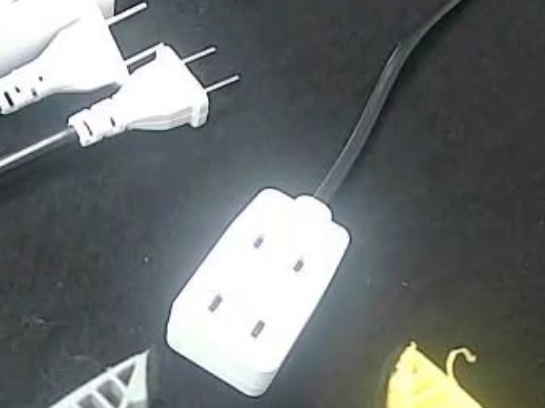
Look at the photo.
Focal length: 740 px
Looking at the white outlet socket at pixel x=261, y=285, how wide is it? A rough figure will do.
Approximately 30 mm.
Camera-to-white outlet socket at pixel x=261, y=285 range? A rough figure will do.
Approximately 180 mm.
